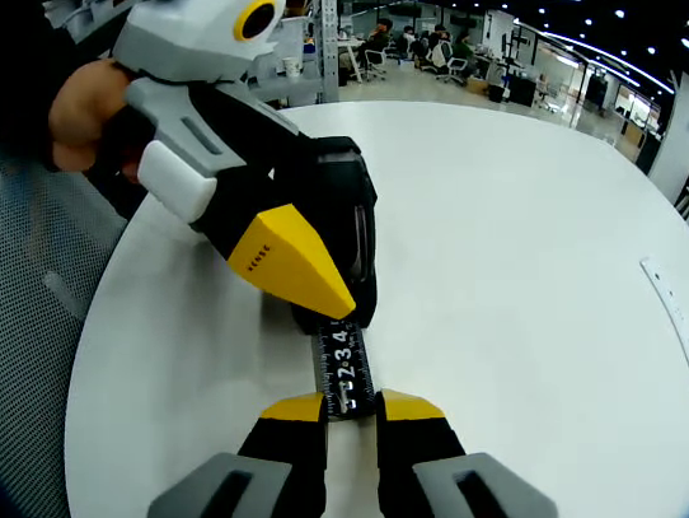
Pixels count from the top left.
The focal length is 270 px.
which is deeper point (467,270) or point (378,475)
point (467,270)

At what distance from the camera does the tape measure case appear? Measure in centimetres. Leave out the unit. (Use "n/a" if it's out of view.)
10.8

